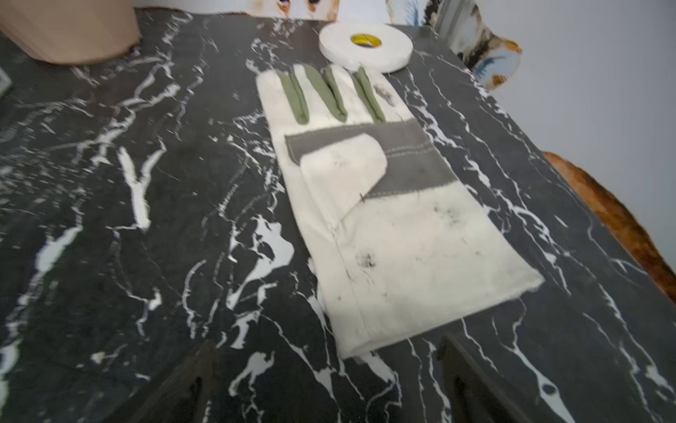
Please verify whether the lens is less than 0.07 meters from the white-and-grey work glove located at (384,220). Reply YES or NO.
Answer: NO.
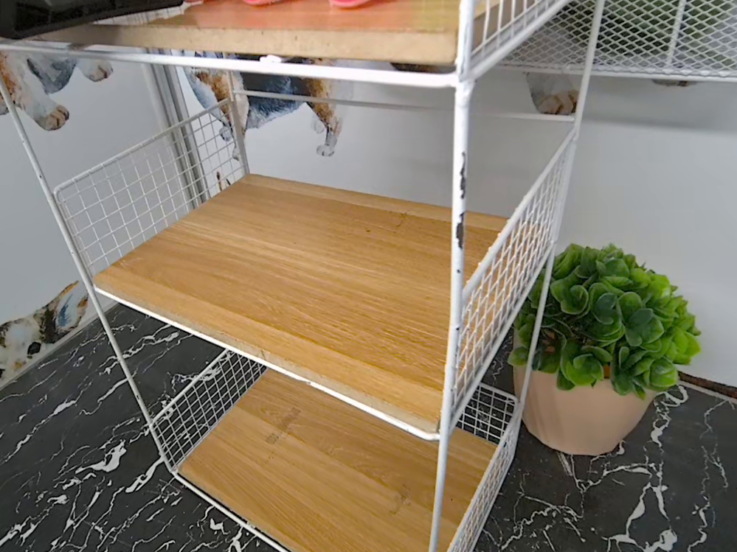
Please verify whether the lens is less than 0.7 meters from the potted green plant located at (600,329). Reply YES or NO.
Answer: YES.
